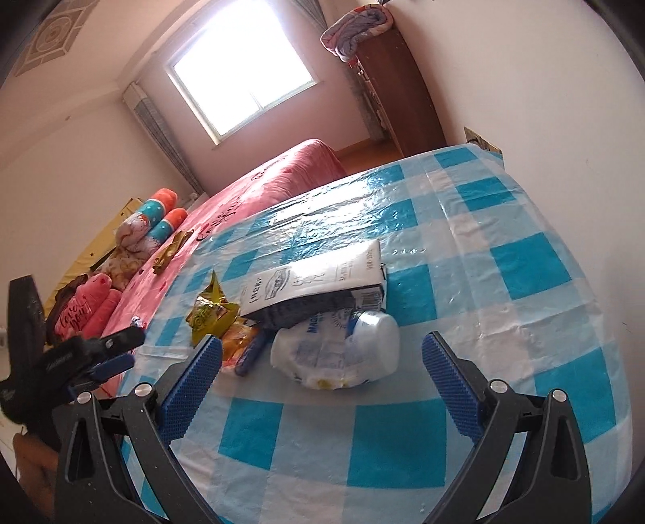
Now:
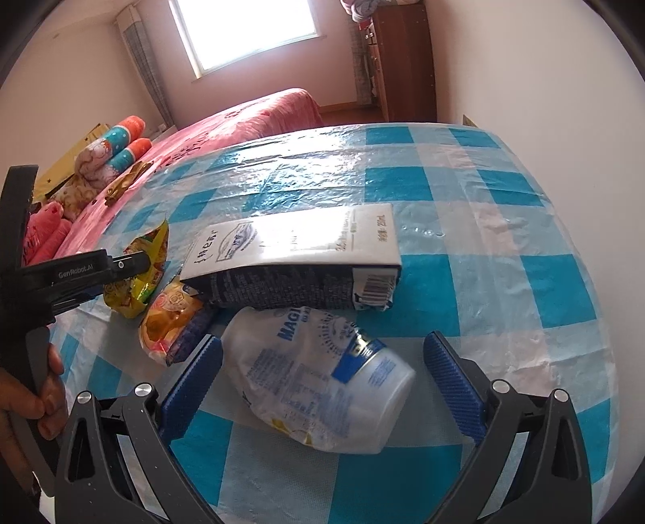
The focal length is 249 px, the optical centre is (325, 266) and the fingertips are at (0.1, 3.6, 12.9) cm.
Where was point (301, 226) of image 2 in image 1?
[318, 268]
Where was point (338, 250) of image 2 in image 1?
[341, 280]
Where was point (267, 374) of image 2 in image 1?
[307, 356]
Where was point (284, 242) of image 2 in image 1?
[308, 280]
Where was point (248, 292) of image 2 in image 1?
[289, 316]
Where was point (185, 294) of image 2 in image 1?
[245, 326]
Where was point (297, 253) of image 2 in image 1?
[316, 287]
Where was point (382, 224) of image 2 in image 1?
[370, 257]
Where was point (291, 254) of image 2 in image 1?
[312, 288]
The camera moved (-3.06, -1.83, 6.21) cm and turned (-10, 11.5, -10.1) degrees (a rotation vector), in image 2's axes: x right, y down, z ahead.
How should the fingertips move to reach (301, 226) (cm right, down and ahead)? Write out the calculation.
Match in image 1: (318, 268)
Lens distortion: small
Without the rotation = (318, 268) rotated by (10, -11.5, 10.1) degrees = (270, 218)
Shift in x = 270 - 301 = -31 px
Pixels from centre = 270 - 325 = -55 px
Depth = (focal length * move right - pixels from centre * move ahead) / shift = (249 * (-3.06) - (-55) * 6.21) / (-31) = (-761.94 - (-341.55)) / (-31) = -420.39 / (-31) = 13.6 cm
Right of the camera = (x - centre x) * depth / focal length = (301 - 325) * 13.6 / 249 = -1.3 cm
Down from the camera = (y - centre y) * depth / focal length = (226 - 266) * 13.6 / 249 = -2.2 cm
From the fingertips = (right, down, depth) - fingertips = (-1.3, -2.2, 13.6) - (0.1, 3.6, 12.9) = (-1.4, -5.8, 0.7) cm
Between the fingers? no
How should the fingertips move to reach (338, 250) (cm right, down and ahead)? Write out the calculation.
Match in image 1: (341, 280)
Lens distortion: small
Without the rotation = (341, 280) rotated by (10, -11.5, 10.1) degrees = (292, 235)
Shift in x = 292 - 338 = -46 px
Pixels from centre = 292 - 325 = -33 px
Depth = (focal length * move right - pixels from centre * move ahead) / shift = (249 * (-3.06) - (-33) * 6.21) / (-46) = (-761.94 - (-204.93)) / (-46) = -557.01 / (-46) = 12.1 cm
Right of the camera = (x - centre x) * depth / focal length = (338 - 325) * 12.1 / 249 = 0.6 cm
Down from the camera = (y - centre y) * depth / focal length = (250 - 266) * 12.1 / 249 = -0.8 cm
From the fingertips = (right, down, depth) - fingertips = (0.6, -0.8, 12.1) - (0.1, 3.6, 12.9) = (0.5, -4.4, -0.8) cm
Between the fingers? no
